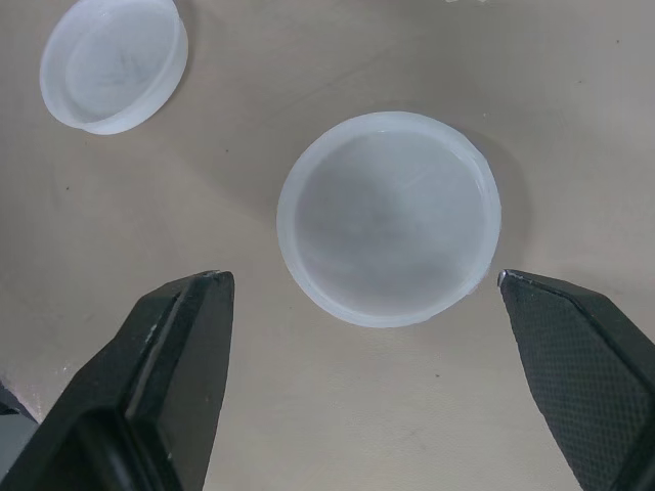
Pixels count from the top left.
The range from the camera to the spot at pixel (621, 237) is 112 millimetres.
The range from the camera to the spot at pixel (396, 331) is 118 millimetres.
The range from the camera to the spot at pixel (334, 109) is 139 millimetres.
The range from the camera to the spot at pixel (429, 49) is 135 millimetres.
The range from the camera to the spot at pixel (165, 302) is 73 millimetres.
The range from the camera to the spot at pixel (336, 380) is 120 millimetres.
